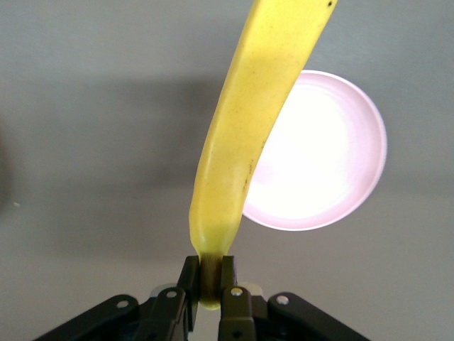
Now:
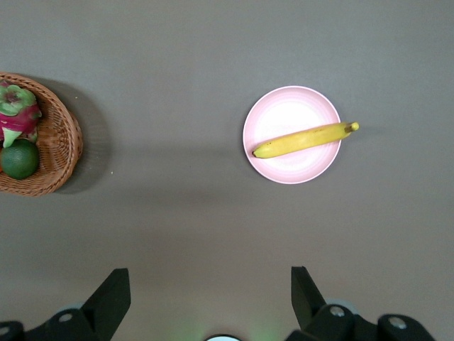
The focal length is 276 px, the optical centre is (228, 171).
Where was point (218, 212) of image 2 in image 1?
[181, 261]
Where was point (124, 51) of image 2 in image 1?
out of view
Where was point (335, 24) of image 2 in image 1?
out of view
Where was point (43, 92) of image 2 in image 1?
out of view
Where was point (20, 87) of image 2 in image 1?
out of view
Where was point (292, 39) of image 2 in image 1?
out of view
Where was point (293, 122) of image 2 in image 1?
[298, 133]
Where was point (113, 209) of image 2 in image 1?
[28, 254]
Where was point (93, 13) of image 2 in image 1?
out of view
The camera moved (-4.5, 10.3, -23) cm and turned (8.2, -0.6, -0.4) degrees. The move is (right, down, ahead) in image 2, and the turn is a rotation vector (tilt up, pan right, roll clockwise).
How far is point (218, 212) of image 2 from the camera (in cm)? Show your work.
Same point in image 1: (181, 261)
Lens distortion: small
With the camera's turn undone = (181, 261) rotated by (-8.2, 0.6, 0.4) degrees = (180, 307)
Shift in y = 307 − 212 = 95 px
Pixels from centre = 307 − 171 = 136 px
Depth = (focal length × move down − pixels from centre × move ahead) ÷ shift = (276 × 10.3 − 136 × (-23)) ÷ 95 = (2842.8 − (-3128)) ÷ 95 = 5970.8 ÷ 95 = 62.9 cm
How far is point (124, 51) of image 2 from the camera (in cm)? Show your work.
Same point in image 1: out of view, so can't triangulate
Depth by eye ≈ 56.9 cm
